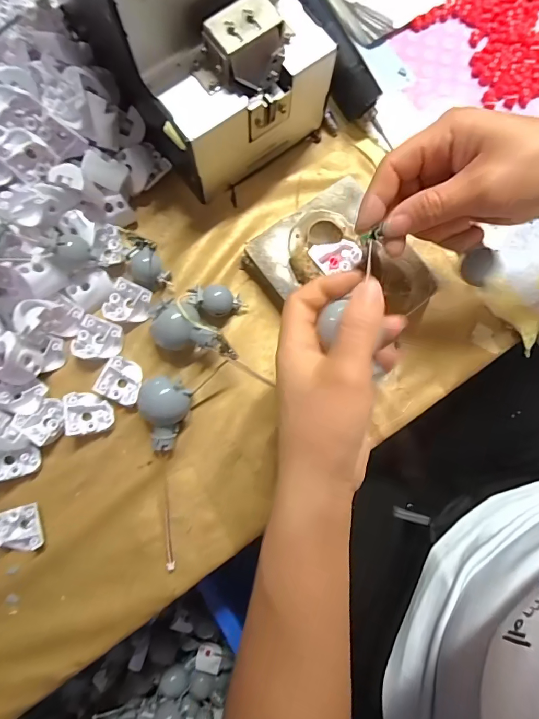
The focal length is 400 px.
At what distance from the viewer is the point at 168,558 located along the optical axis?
288 mm

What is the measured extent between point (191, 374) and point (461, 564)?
0.251 metres

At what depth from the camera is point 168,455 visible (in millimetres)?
301

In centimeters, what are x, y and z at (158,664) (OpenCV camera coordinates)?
(-13.3, 36.6, 48.6)

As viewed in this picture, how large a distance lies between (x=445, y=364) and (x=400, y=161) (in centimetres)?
16.0

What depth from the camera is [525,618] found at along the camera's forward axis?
18.6 cm

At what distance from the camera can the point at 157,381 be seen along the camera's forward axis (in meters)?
0.287

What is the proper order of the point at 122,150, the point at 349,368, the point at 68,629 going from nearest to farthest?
the point at 349,368 < the point at 68,629 < the point at 122,150

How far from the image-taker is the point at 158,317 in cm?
29.0

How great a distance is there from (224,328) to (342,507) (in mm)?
167

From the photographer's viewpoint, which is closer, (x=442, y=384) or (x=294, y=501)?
(x=294, y=501)

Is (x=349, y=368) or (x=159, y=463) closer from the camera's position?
(x=349, y=368)

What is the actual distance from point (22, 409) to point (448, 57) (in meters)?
0.469

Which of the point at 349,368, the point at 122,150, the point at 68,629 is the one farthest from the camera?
the point at 122,150

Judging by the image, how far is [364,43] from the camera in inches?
14.35

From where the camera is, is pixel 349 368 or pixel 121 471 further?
pixel 121 471

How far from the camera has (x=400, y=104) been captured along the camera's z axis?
1.219ft

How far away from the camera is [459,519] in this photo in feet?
1.117

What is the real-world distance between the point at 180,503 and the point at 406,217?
0.241m

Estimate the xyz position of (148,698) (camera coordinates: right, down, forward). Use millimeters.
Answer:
(-150, 419, 500)

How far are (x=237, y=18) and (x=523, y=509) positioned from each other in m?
0.398

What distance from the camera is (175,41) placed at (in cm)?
26.9

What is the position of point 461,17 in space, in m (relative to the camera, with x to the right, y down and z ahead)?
(0.176, -0.313, 0.371)
